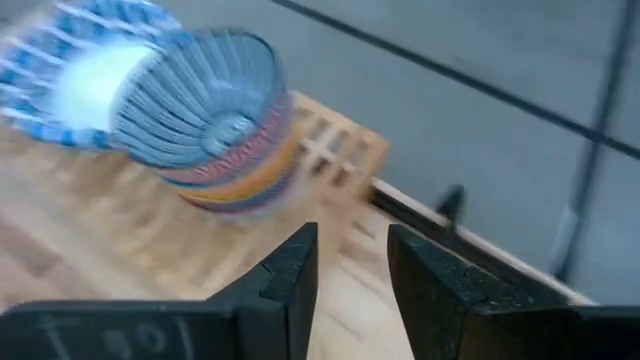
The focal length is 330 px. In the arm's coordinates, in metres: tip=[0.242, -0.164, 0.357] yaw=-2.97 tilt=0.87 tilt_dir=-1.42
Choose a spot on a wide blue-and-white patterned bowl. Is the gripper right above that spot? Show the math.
Wide blue-and-white patterned bowl: pixel (81, 24)
Spot straight below the gripper: (326, 330)
Gap right in the picture ≈ -0.278 m
Gap up in the picture ≈ 0.286 m
Picture right, in the arm's axes = (cos(yaw), sin(yaw)) = (cos(-2.97), sin(-2.97)) = (-0.985, -0.171)
Picture up, in the arm's axes = (-sin(yaw), cos(yaw)) = (0.171, -0.985)
Move = gap right × picture right + gap up × picture up = -0.278 × (-0.985, -0.171) + 0.286 × (0.171, -0.985) = (0.323, -0.234) m
Target = tip + move = (0.242, -0.164) + (0.323, -0.234) = (0.565, -0.398) m
Length of the move = √(0.323² + (-0.234)²) = 0.399 m
Lined up (within 0.02 m)? 0.399 ≥ 0.02, so no
